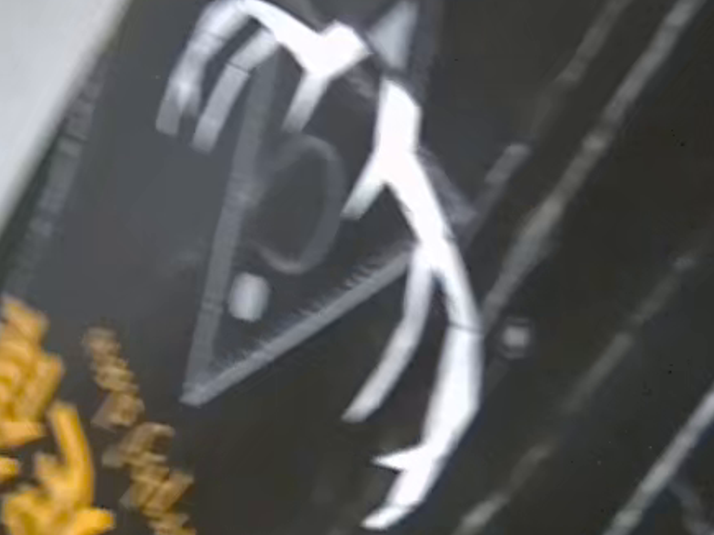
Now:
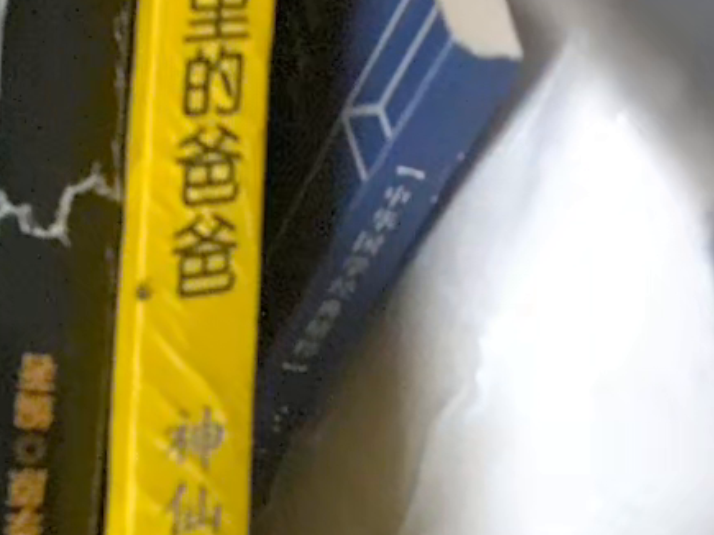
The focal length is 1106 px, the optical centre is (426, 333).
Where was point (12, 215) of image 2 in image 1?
moved
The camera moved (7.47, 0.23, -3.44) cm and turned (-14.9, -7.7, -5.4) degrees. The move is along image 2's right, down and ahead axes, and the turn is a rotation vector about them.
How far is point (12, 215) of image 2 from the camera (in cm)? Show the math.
In image 1: it moved, so can't triangulate
Depth ≈ 10.5 cm
